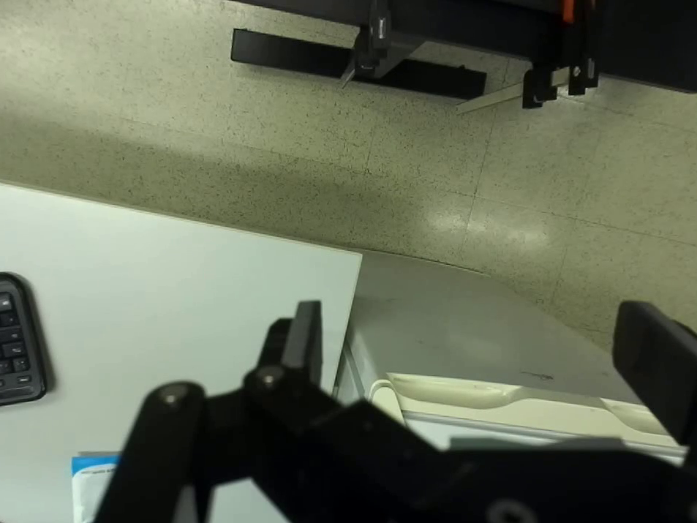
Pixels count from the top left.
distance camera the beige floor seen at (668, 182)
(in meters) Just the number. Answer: 1.48
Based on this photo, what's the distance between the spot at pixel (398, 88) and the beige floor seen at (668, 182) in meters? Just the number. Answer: 0.82
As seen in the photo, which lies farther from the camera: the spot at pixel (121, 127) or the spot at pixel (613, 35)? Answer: spot at pixel (121, 127)
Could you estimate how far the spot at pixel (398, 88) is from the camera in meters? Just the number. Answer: 1.32
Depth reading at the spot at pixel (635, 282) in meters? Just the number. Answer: 1.53
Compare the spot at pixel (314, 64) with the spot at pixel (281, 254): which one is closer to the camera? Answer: spot at pixel (281, 254)
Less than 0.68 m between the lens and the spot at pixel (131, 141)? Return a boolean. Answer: False
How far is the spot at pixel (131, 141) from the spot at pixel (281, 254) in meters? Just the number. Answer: 0.83
